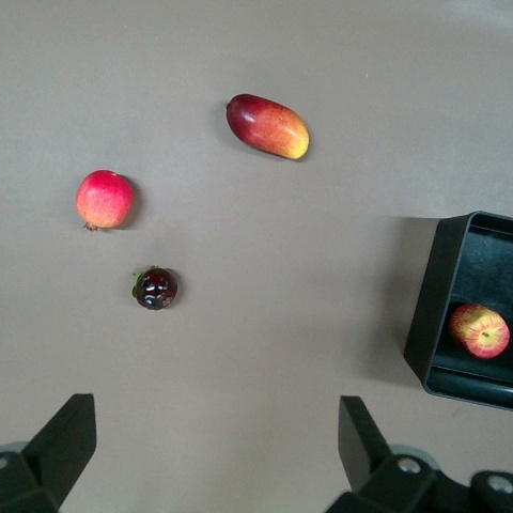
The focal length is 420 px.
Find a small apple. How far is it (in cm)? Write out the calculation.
Location: (478, 328)
Edges: (465, 347), (493, 311)
Apparent span = sqrt((493 - 465)**2 + (347 - 311)**2) = 46 px
Real span ~ 6.2 cm
Distance from the camera = focal length * real span / apparent span = 420 * 6.2 / 46 = 56.6 cm
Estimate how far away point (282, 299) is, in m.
0.627
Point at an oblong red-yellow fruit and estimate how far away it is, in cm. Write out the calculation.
Location: (262, 123)
Edges: (227, 112), (309, 139)
Apparent span = sqrt((309 - 227)**2 + (139 - 112)**2) = 86 px
Real span ~ 11.7 cm
Distance from the camera = focal length * real span / apparent span = 420 * 11.7 / 86 = 57.1 cm
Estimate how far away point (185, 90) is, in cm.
59.4
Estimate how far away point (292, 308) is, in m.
0.628
